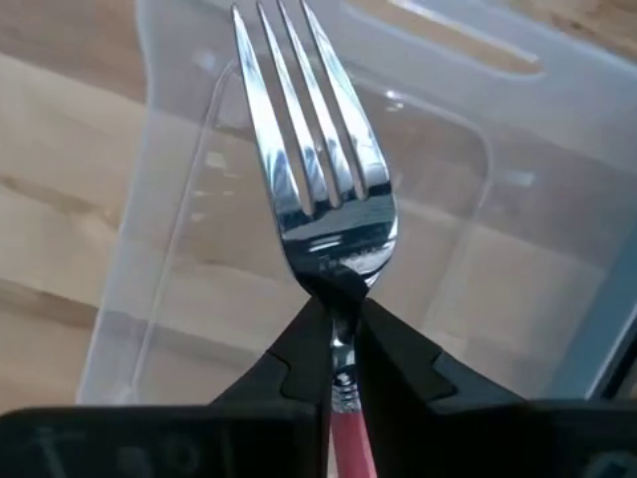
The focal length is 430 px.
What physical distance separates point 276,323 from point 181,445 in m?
0.161

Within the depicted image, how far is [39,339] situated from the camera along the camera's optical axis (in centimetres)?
18.5

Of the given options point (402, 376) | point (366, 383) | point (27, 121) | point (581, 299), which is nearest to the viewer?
point (402, 376)

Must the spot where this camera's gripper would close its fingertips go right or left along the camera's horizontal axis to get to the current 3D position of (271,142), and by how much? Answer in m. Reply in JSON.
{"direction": "left", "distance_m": 0.018}

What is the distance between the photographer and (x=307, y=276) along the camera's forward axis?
10.2 centimetres

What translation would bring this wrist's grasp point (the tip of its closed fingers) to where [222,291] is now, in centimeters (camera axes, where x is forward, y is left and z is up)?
(7.9, 4.9, -0.4)

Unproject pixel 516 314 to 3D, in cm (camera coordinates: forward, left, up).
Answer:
(20.6, -9.4, -3.6)

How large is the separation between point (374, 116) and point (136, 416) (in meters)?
0.159

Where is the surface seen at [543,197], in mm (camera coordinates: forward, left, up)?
(192, -99, 18)

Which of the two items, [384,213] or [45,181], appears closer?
[384,213]

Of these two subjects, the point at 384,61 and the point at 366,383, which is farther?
the point at 384,61

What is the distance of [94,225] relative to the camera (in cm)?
17.5

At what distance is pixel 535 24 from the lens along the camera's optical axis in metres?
0.172

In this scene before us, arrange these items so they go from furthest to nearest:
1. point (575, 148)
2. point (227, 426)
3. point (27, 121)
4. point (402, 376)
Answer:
1. point (575, 148)
2. point (27, 121)
3. point (402, 376)
4. point (227, 426)

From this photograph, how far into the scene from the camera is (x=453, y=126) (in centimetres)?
18.0

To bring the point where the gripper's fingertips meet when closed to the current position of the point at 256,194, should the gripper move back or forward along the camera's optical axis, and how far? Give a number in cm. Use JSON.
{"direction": "forward", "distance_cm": 6.9}

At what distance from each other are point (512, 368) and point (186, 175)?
0.586 feet

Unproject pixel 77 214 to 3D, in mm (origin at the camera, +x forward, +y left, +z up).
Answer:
(173, 99, 10)

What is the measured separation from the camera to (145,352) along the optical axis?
0.630 ft

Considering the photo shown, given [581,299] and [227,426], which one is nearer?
[227,426]

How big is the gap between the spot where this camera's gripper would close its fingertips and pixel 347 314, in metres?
0.007

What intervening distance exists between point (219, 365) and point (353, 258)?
12.2 centimetres

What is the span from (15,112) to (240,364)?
0.139m

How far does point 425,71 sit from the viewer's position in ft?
0.566

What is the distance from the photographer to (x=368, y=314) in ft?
0.306

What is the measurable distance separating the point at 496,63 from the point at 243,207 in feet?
0.388

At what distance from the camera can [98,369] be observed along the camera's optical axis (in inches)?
7.55
